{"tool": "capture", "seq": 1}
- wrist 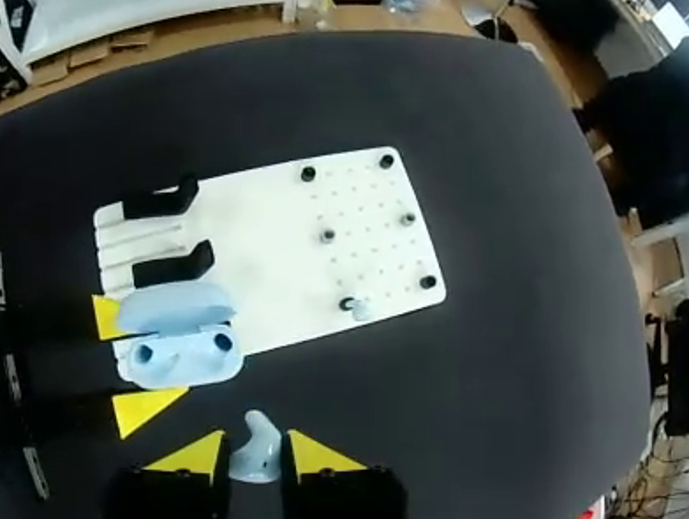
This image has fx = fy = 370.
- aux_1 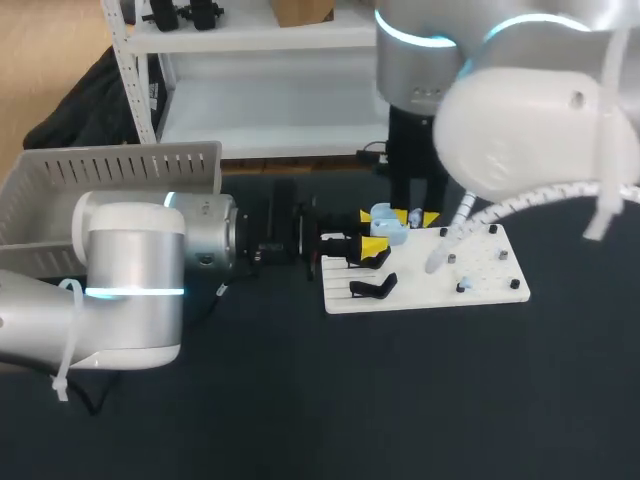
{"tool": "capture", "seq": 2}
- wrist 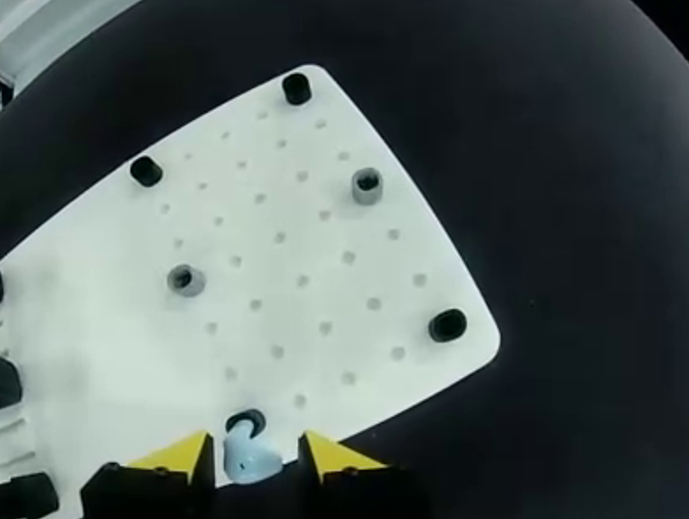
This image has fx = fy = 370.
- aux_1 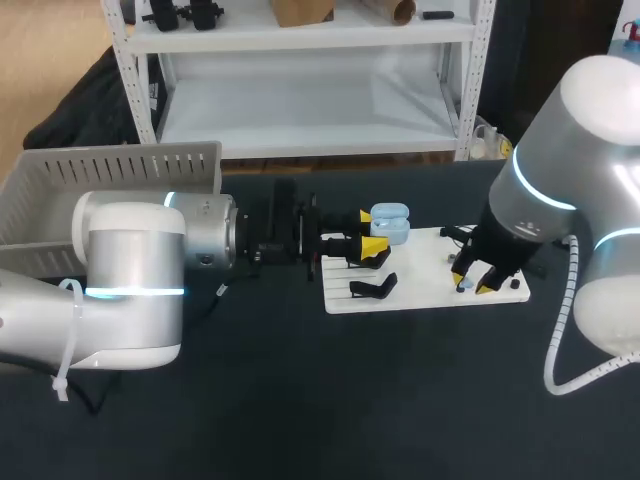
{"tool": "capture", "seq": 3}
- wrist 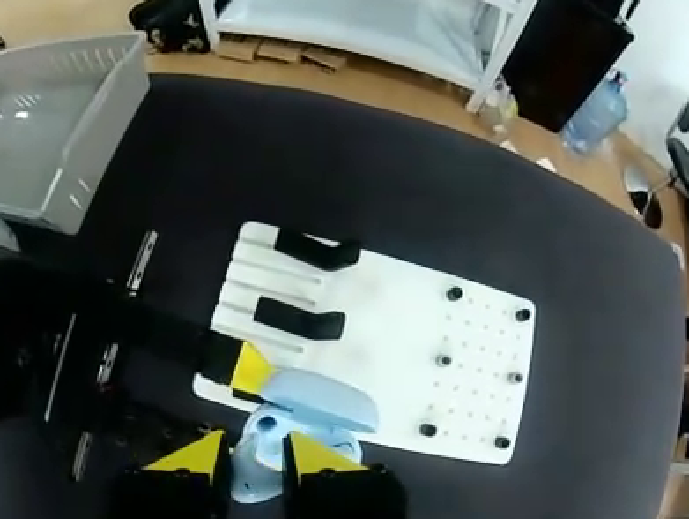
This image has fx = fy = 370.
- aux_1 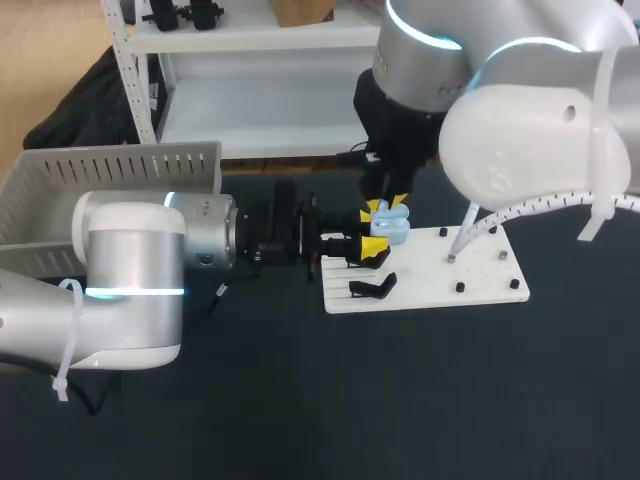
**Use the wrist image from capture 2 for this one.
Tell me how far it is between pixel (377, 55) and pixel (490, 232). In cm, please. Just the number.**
11.1

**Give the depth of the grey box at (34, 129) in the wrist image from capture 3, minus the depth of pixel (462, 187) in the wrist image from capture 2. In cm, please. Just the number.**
18.0

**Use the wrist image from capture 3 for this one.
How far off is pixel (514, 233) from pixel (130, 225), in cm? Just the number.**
38.9

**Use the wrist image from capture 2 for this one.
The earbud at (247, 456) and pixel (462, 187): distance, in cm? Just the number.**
13.5

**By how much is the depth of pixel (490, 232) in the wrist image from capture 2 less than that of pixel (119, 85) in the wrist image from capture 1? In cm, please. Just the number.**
17.2

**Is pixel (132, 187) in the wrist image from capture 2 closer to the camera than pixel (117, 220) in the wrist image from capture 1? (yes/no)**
Yes.

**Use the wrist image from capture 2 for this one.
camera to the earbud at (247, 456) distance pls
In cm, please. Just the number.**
9.3

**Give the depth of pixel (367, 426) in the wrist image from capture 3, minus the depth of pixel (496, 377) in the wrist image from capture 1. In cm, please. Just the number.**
-21.2

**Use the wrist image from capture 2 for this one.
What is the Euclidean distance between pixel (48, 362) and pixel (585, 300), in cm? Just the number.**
25.5

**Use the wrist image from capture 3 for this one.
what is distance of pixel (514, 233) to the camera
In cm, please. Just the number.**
37.5

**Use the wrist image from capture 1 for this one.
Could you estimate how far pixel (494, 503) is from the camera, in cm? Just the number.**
31.3

